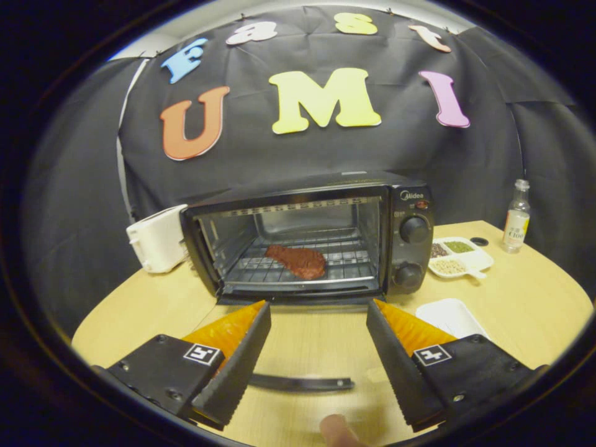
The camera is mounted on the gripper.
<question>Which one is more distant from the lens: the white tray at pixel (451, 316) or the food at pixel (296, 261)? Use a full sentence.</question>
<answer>Ranking the white tray at pixel (451, 316) and the food at pixel (296, 261) by depth, the farther comes out as the food.</answer>
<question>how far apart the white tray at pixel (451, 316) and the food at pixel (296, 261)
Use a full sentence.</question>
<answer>The distance of the white tray at pixel (451, 316) from the food at pixel (296, 261) is about 0.255 metres.</answer>
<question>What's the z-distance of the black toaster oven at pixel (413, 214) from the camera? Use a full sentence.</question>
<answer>From the lens, the black toaster oven at pixel (413, 214) is about 0.201 metres away.</answer>
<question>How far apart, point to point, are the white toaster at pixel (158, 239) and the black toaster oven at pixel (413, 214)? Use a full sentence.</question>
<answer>The white toaster at pixel (158, 239) and the black toaster oven at pixel (413, 214) are 0.554 metres apart.</answer>
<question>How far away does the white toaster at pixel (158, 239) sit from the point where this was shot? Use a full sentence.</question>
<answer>The estimated depth of the white toaster at pixel (158, 239) from the camera is 0.426 metres.</answer>
